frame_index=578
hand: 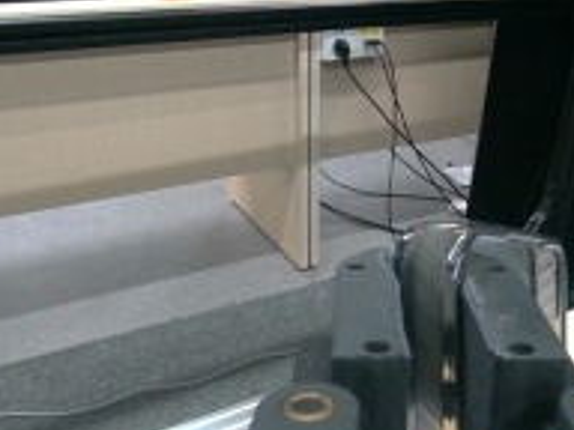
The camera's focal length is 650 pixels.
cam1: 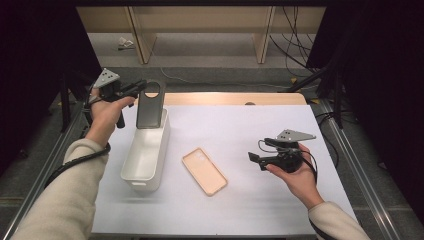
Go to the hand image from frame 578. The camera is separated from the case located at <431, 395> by 0.09 m.
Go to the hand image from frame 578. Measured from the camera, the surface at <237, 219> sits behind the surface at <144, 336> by 0.57 m.
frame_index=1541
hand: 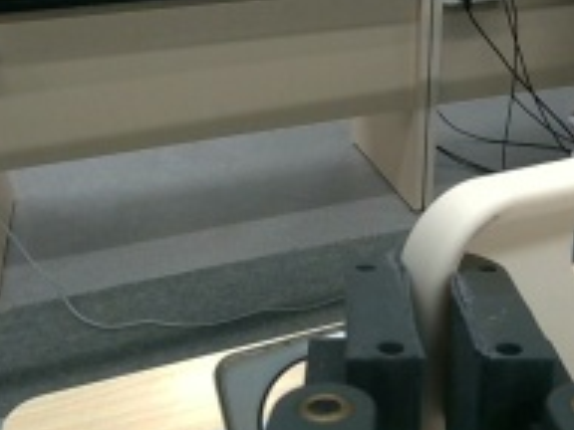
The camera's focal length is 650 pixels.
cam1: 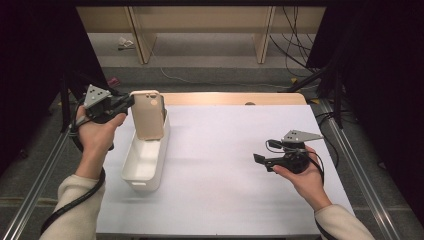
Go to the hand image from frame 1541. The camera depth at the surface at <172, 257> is 1.86 m.
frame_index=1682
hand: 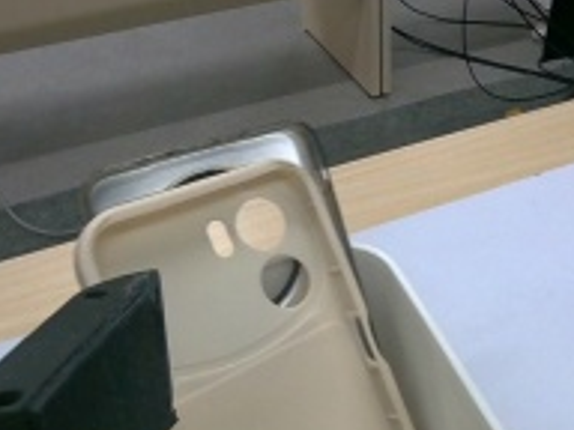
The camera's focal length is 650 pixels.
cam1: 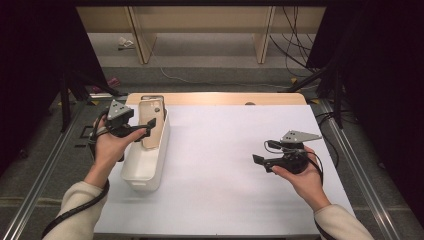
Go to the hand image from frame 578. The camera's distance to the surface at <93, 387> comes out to 1.49 m.
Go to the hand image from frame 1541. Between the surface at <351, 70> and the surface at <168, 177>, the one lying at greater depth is the surface at <168, 177>.
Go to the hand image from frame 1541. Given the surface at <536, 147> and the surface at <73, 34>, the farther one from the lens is the surface at <536, 147>.
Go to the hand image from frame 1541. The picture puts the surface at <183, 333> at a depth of 1.57 m.
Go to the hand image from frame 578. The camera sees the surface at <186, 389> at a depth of 1.47 m.
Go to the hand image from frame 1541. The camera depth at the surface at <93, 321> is 1.64 m.
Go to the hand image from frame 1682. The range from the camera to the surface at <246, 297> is 0.22 m.
